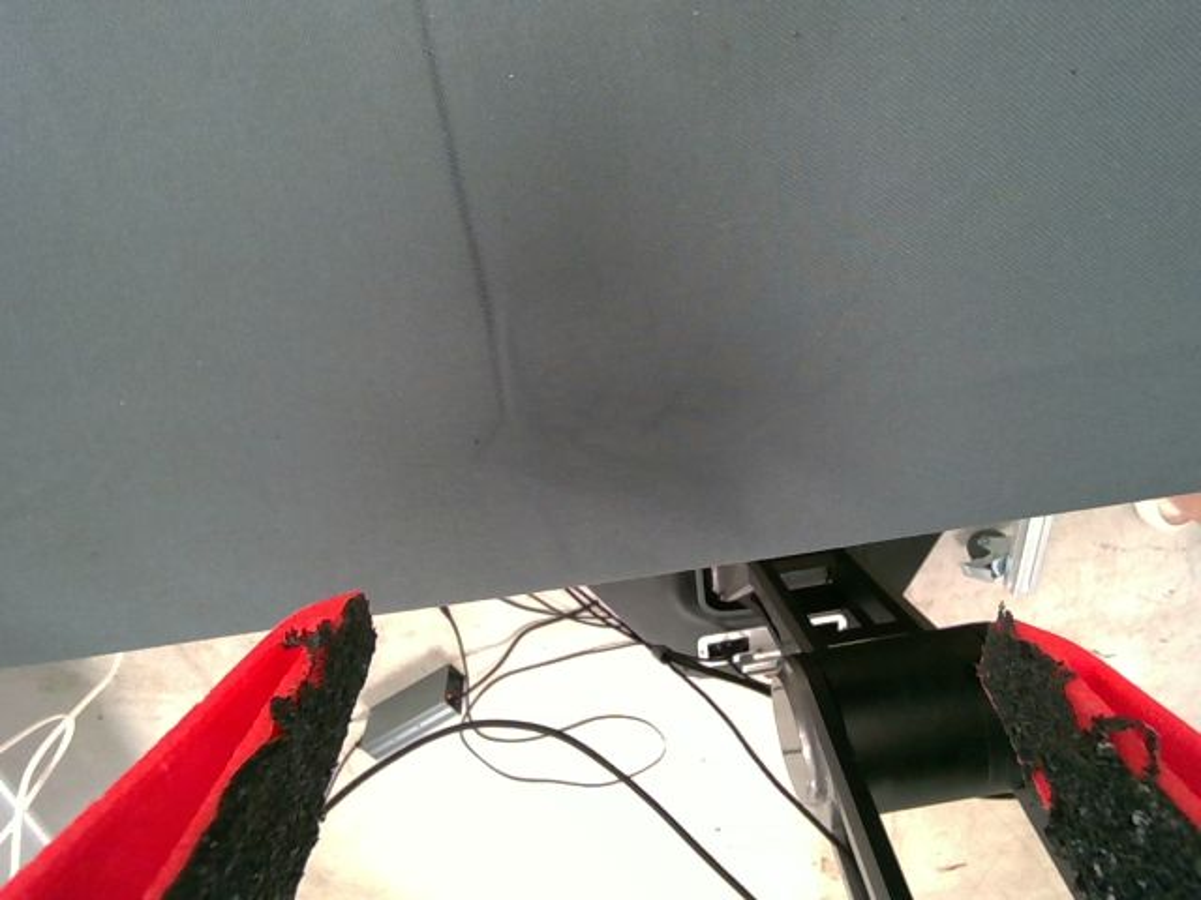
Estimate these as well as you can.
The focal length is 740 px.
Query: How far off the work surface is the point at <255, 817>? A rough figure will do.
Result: Its height is 16 cm.
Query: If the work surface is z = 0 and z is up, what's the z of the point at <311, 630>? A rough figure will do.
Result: Its height is 15 cm.
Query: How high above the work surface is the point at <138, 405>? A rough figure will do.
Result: Its height is 0 cm.
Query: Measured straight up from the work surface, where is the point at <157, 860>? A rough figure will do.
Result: It's 17 cm up.
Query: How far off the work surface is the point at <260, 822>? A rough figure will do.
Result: It's 16 cm up.
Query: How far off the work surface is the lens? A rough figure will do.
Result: The camera is at 21 cm.
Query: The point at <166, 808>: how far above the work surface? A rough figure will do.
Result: It's 17 cm up.
